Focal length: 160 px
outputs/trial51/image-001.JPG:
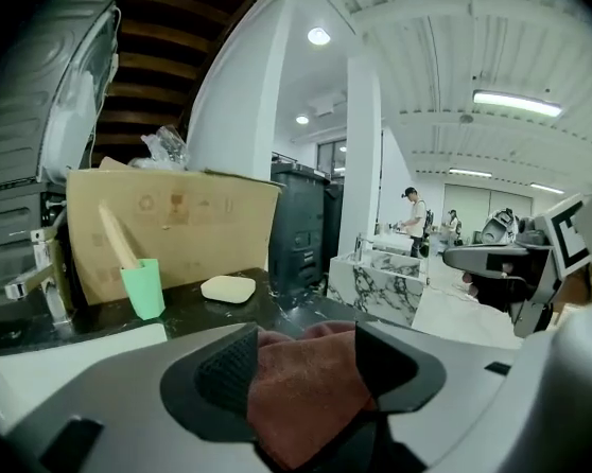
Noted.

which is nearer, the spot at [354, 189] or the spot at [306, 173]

The spot at [306, 173]

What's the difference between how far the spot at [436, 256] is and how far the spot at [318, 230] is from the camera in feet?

9.7 ft

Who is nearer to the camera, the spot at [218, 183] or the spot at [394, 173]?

The spot at [218, 183]

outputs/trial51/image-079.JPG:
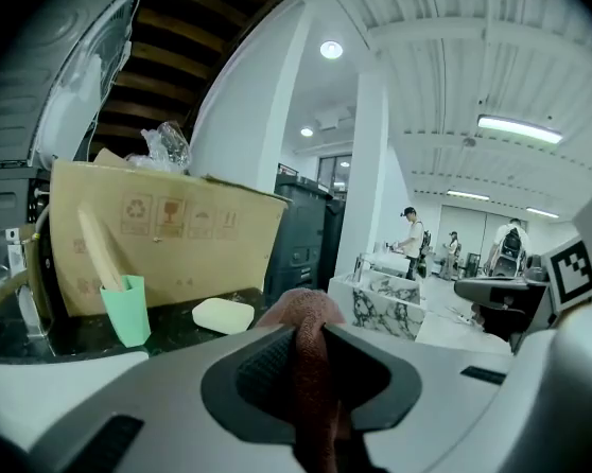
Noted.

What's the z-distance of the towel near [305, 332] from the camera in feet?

0.3 ft

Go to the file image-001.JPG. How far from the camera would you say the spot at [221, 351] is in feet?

0.2 ft

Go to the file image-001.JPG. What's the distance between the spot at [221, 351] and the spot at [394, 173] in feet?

21.5 ft

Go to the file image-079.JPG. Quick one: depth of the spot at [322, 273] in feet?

4.9 ft

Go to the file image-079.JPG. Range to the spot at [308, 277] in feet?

3.7 ft

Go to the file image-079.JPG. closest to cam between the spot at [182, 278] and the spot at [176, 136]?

The spot at [182, 278]

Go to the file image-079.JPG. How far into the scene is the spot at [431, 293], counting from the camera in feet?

9.0 ft

